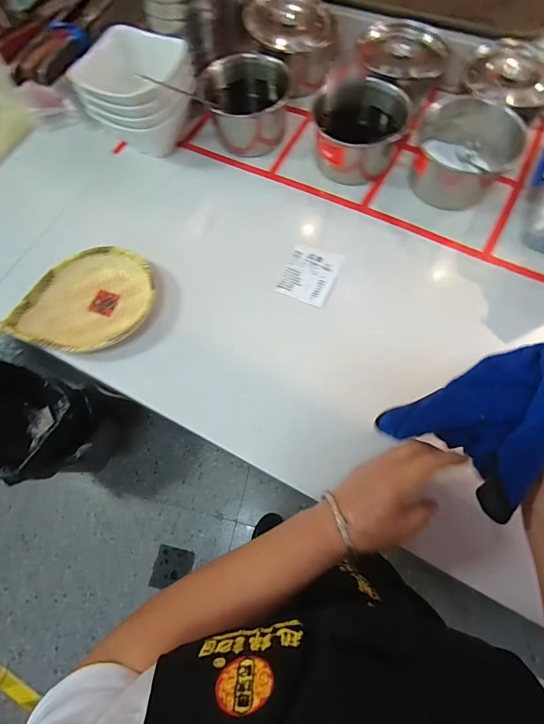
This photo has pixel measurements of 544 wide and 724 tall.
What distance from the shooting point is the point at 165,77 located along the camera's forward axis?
1.855 feet

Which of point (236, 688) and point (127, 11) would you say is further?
point (127, 11)

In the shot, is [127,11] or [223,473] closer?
[127,11]

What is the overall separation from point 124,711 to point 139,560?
3.871ft

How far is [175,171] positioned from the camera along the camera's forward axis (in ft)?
2.10

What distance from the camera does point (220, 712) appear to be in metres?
0.18

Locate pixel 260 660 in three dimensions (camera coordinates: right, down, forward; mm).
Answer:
(-7, 180, 212)

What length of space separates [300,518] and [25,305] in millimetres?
487

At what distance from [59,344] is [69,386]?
21.21 inches

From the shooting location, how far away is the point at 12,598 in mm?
1164

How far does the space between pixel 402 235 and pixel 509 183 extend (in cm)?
20.5

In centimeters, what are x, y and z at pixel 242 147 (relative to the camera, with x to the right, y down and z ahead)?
(-5.2, -37.9, 62.1)

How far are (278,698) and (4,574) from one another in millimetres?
1457

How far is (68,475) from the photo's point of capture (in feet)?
4.24

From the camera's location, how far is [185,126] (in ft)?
2.08

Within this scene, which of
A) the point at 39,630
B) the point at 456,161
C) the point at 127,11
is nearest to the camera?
the point at 456,161

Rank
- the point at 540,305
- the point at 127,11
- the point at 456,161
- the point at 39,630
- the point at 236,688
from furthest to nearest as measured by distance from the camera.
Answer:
1. the point at 39,630
2. the point at 127,11
3. the point at 456,161
4. the point at 540,305
5. the point at 236,688

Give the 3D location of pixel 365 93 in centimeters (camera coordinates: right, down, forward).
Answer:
(14.5, -41.5, 54.6)

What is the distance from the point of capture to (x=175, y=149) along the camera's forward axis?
2.145 ft

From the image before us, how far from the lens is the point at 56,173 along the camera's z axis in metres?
0.67

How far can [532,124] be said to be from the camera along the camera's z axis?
609 mm

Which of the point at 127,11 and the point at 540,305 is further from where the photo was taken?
the point at 127,11

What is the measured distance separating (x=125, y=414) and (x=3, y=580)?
2.163 feet
